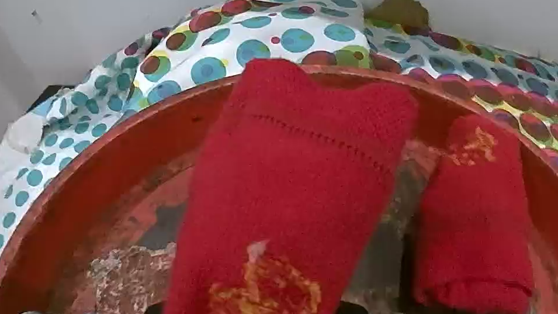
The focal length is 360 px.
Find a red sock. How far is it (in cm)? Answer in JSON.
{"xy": [291, 188], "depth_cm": 8.2}
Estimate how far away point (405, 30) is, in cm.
30.0
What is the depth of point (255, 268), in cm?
7.6
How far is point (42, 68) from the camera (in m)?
0.544
